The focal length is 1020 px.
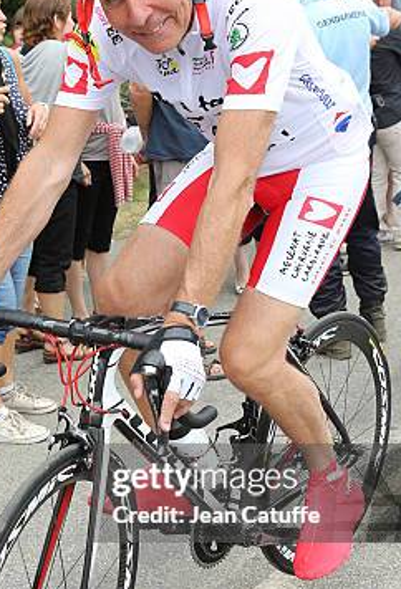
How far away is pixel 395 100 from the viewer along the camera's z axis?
8.35 metres

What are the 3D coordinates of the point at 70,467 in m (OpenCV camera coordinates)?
(-0.33, 0.44, 2.61)

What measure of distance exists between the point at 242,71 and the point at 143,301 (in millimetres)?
854

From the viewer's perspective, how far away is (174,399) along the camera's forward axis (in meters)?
2.23

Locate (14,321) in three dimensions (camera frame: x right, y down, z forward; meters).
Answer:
(-0.46, 0.07, 2.53)

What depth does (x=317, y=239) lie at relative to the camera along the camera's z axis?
10.7 feet

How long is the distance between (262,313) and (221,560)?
0.93m

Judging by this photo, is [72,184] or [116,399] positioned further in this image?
[72,184]

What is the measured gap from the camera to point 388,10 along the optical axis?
8.21m

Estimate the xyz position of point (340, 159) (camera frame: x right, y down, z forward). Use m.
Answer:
(0.46, -0.44, 3.37)

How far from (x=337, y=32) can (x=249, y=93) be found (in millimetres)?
3521

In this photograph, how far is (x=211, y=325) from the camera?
339 centimetres

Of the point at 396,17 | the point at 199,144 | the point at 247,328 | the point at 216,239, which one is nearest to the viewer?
the point at 216,239

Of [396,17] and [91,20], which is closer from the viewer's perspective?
[91,20]

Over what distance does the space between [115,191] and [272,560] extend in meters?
3.48

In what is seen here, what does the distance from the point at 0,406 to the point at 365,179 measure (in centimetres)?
244

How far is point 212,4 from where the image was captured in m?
2.82

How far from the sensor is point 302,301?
318 centimetres

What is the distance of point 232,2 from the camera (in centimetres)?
278

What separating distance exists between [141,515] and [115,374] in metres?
0.44

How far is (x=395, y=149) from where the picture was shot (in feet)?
28.0

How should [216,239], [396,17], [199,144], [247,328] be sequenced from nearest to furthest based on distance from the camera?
[216,239], [247,328], [199,144], [396,17]

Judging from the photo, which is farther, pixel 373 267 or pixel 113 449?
pixel 373 267
